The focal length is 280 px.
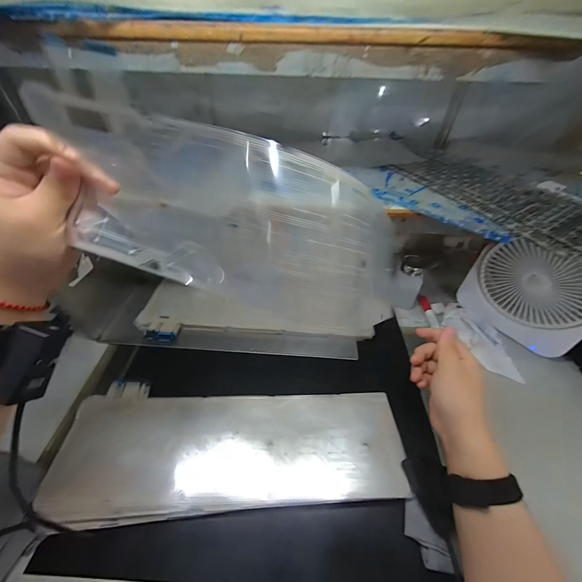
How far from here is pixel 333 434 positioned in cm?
38.0

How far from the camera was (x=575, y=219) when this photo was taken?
0.357m

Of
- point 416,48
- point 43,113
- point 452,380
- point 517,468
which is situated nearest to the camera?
point 43,113

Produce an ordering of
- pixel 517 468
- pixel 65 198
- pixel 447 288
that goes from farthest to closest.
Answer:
1. pixel 447 288
2. pixel 517 468
3. pixel 65 198

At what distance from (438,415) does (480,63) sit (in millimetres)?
367

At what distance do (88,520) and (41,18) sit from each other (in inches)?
19.59

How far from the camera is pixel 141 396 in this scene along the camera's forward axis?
0.420 m

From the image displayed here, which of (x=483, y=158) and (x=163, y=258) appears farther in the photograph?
(x=483, y=158)

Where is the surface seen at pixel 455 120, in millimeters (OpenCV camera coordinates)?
(324, -334, 553)

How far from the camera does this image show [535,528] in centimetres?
27.6

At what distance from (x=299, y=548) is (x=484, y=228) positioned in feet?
1.417

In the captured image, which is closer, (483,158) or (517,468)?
(517,468)

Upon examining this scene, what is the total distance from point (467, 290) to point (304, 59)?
505 millimetres

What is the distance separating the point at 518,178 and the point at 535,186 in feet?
0.088

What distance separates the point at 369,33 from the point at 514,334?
1.782 ft

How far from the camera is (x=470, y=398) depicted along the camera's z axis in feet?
1.060

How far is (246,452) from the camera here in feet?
1.197

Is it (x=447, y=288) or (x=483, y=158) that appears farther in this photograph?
(x=447, y=288)

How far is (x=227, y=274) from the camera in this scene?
0.222 meters

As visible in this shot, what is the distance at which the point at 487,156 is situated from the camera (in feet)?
1.694

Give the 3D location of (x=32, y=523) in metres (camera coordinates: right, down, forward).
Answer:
(-0.290, 0.261, 0.316)

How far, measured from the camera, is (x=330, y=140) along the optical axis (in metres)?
0.572

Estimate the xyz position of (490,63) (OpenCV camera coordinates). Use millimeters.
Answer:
(185, -211, 261)
